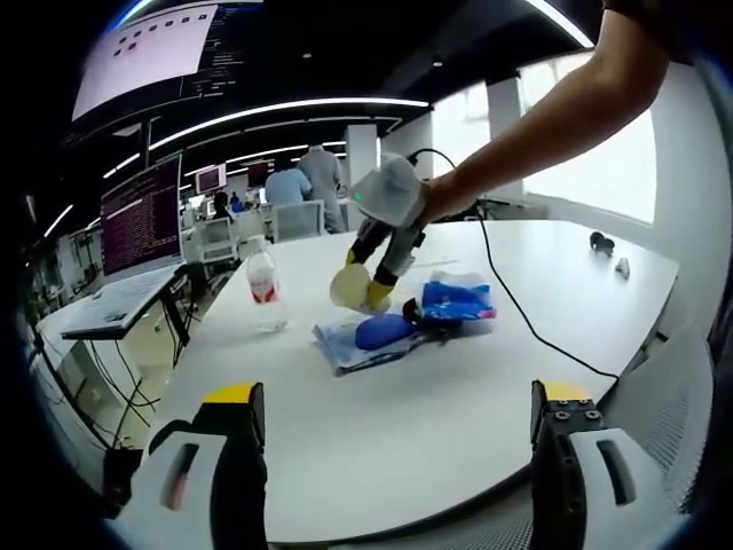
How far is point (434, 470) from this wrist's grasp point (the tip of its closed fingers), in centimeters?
15.0

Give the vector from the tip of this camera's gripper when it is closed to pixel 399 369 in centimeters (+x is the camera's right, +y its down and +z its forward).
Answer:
(1.5, 6.9, 20.2)

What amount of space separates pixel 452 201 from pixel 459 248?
619mm

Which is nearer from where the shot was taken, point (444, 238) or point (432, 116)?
point (444, 238)

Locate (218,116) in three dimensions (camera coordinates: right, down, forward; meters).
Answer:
(-3.102, -3.013, 2.740)

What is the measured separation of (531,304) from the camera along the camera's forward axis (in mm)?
466

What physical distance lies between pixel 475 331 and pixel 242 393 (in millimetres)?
380

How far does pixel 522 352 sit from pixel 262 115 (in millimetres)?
5534

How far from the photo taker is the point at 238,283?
653 millimetres

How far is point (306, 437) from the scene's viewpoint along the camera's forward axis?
22.1cm

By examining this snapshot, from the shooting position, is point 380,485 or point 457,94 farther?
point 457,94

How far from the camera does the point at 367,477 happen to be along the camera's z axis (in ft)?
0.588

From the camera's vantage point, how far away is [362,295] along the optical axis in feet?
1.115

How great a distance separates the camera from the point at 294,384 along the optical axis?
0.979 ft

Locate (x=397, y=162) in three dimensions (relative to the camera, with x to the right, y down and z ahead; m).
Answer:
(0.008, -0.126, 0.230)

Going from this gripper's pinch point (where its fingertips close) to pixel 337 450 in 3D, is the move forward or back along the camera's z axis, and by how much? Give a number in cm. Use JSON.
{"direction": "forward", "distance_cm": 8.3}

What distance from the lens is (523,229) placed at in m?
1.200

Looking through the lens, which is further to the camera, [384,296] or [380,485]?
[384,296]

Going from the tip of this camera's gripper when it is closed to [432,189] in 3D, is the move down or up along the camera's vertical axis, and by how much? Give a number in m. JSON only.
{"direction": "up", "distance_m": 0.165}

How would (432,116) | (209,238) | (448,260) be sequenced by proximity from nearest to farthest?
(448,260), (209,238), (432,116)

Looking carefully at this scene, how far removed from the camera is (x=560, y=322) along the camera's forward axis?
39.0cm

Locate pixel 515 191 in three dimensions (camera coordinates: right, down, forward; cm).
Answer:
(162.1, -118.4, 268.4)

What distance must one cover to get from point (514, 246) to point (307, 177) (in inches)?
93.23

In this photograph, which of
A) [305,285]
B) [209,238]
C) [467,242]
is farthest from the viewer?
[209,238]

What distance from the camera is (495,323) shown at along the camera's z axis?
414 mm

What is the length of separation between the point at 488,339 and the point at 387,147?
682.2 cm

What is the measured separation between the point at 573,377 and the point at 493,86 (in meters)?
3.734
